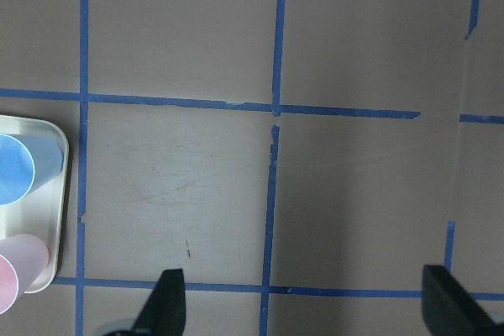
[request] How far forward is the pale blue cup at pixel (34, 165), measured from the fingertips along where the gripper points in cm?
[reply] 24.5cm
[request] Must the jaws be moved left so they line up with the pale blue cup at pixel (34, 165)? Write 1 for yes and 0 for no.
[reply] 1
